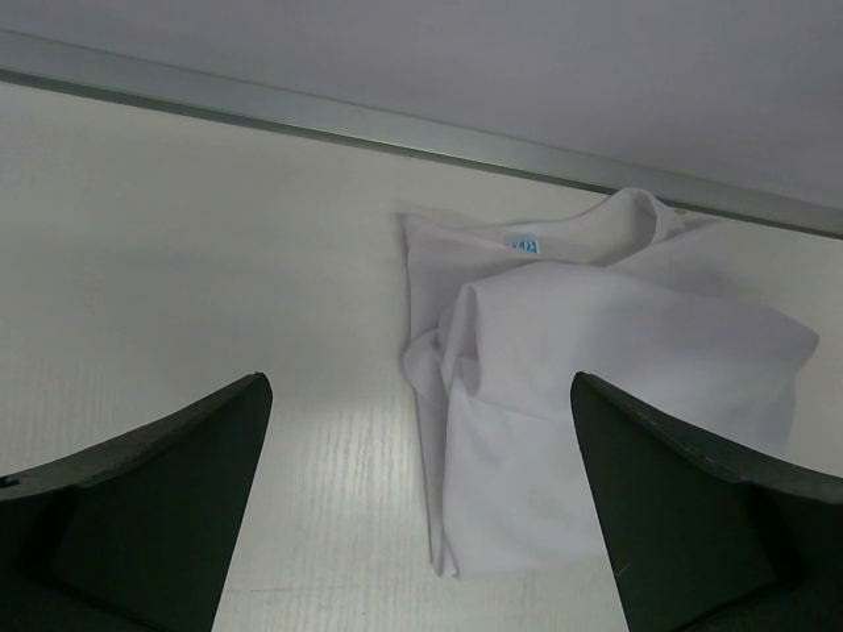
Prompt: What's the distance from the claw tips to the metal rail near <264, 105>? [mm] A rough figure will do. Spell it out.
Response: two hundred twenty-nine millimetres

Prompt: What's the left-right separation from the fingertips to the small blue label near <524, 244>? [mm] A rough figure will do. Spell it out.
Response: right by sixty-six millimetres

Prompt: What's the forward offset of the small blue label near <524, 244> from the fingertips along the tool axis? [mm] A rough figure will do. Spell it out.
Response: one hundred seventy-one millimetres

